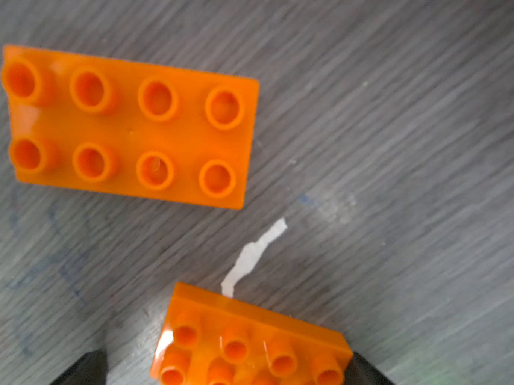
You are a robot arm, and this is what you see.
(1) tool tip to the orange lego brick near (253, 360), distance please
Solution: Something like 0.6 inches.
